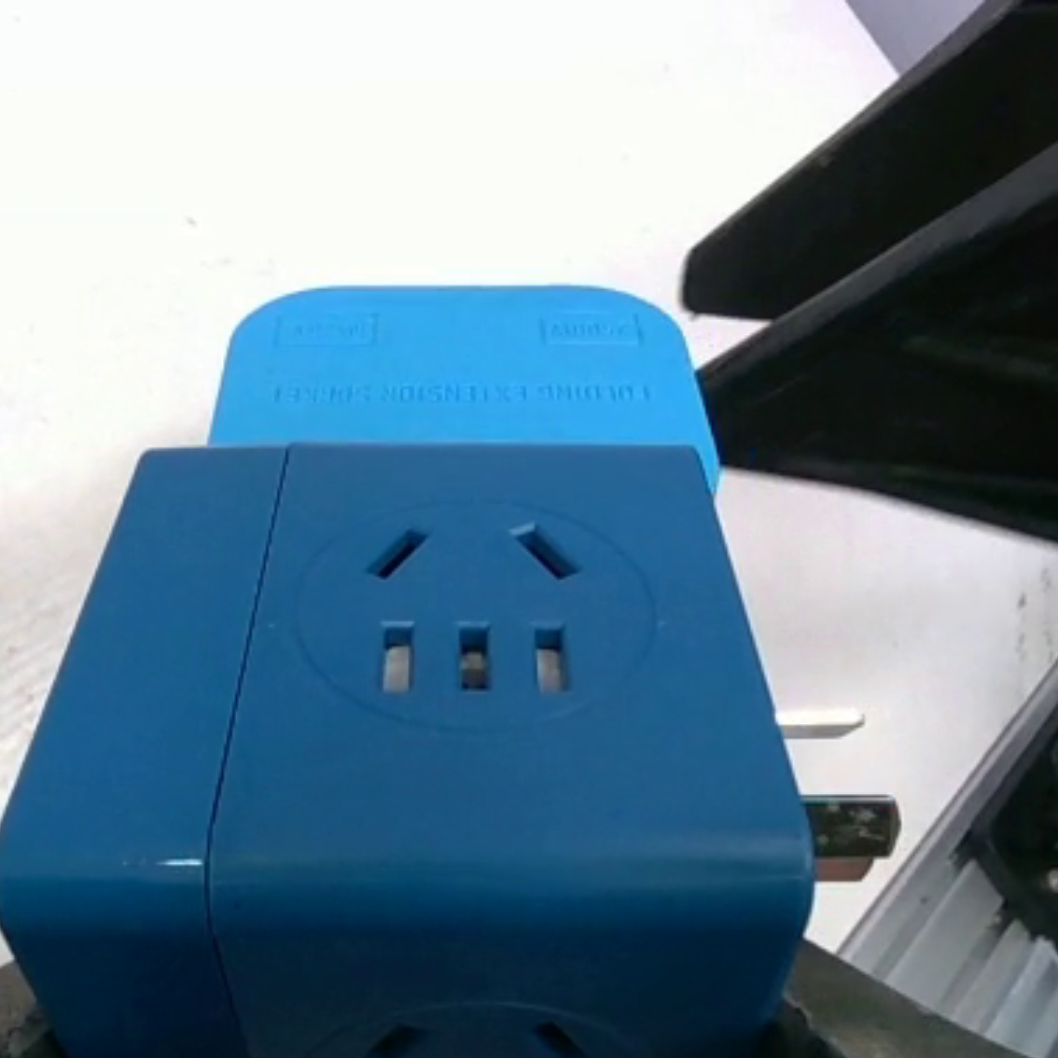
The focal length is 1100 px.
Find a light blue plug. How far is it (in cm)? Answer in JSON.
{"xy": [454, 379], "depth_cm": 14.8}
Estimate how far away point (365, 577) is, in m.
0.100
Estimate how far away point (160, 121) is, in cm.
36.6
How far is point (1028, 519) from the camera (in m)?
0.163
